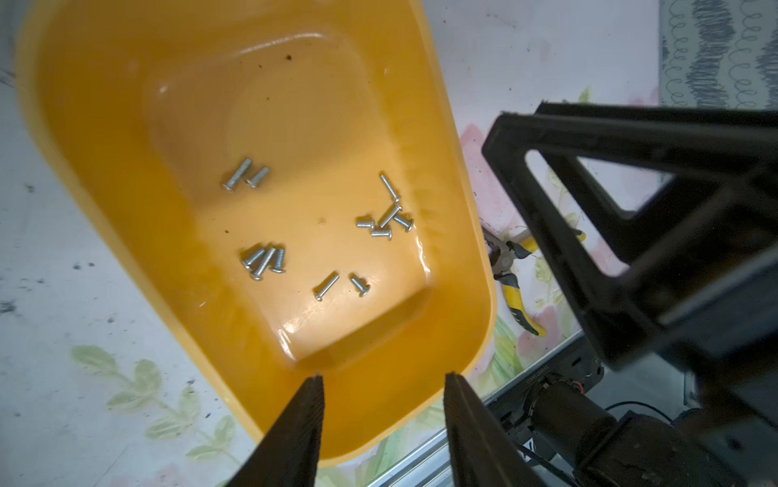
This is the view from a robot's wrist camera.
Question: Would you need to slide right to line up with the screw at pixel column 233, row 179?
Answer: Nope

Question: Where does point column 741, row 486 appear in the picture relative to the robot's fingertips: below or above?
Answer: Below

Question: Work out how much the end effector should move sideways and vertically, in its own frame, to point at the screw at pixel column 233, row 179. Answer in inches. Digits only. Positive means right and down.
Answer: [-3.7, -1.6]

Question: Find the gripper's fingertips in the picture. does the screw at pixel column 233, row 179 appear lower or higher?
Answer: Higher

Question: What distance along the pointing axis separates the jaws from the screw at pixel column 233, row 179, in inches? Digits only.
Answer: 4.1

